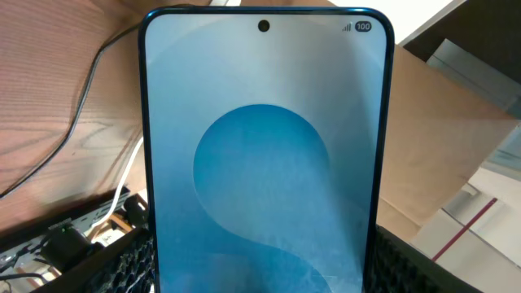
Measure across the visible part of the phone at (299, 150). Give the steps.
True size ≈ 7.3 cm
Endpoints: (145, 150), (383, 150)
Size in the image = 383 - 145 = 238 px
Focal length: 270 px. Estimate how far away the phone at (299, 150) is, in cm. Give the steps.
Depth = focal length × true size / size in the image = 270 × 7.3 / 238 = 8.3 cm
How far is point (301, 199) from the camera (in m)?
0.08
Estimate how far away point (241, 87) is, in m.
0.08
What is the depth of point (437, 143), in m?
0.78
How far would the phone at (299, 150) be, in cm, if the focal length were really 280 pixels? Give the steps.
Depth = focal length × true size / size in the image = 280 × 7.3 / 238 = 8.6 cm
